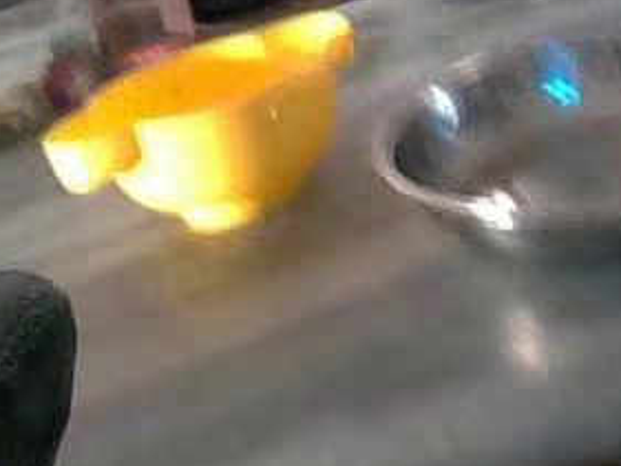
Query: Of point (127,319) and point (325,334), which sits deeper in the scene? Answer in JSON.
Result: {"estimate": "point (127,319)"}
Query: Give the 3D distance separating the bowl at (211,131) and point (213,115). Give it in centimetres. Answer in JSON.
Result: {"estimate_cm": 0.6}
Query: How far is point (127,319) away from point (297,193)? Give it in centimetres. Answer in JSON.
Result: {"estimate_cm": 9.6}
Query: how far is point (277,199) from point (325,334) in real life
Give it in centimetres. Answer in JSON.
Result: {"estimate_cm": 9.9}
